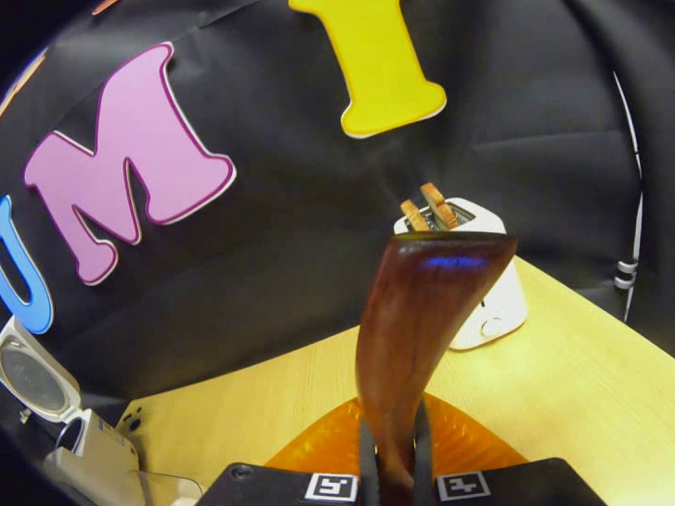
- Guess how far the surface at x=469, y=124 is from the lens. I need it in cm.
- 37.9 cm.
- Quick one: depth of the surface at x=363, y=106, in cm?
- 35.8 cm.
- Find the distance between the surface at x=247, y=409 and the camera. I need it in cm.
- 42.8 cm.
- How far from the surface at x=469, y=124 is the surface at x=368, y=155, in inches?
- 6.5 in.
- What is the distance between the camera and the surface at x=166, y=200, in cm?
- 36.9 cm.
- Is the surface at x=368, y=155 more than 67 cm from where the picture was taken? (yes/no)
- No.
